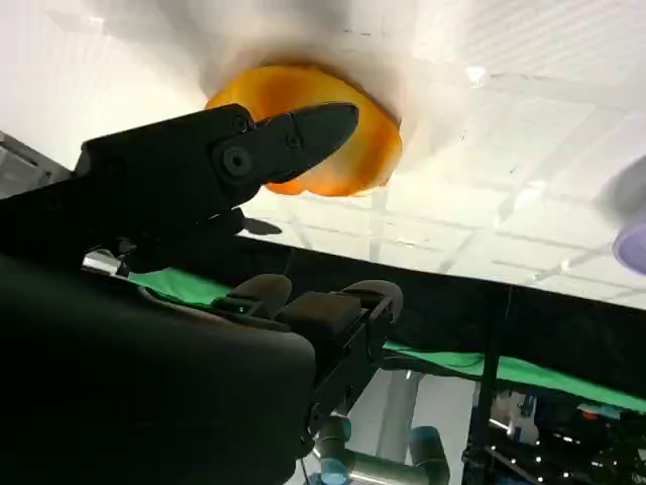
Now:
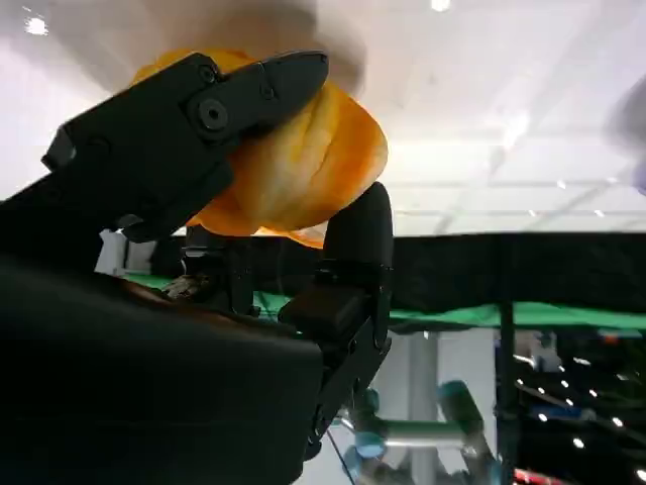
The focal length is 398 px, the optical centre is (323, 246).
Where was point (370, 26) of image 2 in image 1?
[422, 87]
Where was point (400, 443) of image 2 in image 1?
[364, 477]
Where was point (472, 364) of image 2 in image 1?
[448, 415]
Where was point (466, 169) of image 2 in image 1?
[476, 215]
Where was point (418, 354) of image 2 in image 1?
[397, 393]
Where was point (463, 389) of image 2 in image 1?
[435, 435]
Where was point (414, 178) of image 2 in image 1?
[429, 215]
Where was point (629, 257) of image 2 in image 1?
[616, 332]
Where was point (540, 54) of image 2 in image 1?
[550, 132]
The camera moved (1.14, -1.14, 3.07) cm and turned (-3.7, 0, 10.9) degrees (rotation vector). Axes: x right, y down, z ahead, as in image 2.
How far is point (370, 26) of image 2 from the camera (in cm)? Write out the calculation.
Match in image 1: (422, 87)
Lens distortion: small
With the camera's turn undone = (422, 87) rotated by (3.7, 0, -10.9) degrees = (390, 40)
Disparity in x = 390 - 370 = 20 px
Pixels from centre = 390 - 323 = 67 px
Depth = (focal length · move right - pixels from centre · move ahead) / disparity = (398 · 1.14 - 67 · 3.07) / 20 = (453.72 - 205.69) / 20 = 248.03 / 20 = 12.4 cm
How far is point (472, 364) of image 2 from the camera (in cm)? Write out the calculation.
Match in image 1: (448, 415)
Lens distortion: small
With the camera's turn undone = (448, 415) rotated by (3.7, 0, -10.9) degrees = (472, 360)
Disparity in y = 360 - 364 = -4 px, too small to triangulate
Depth by eye ≈ 152.6 cm
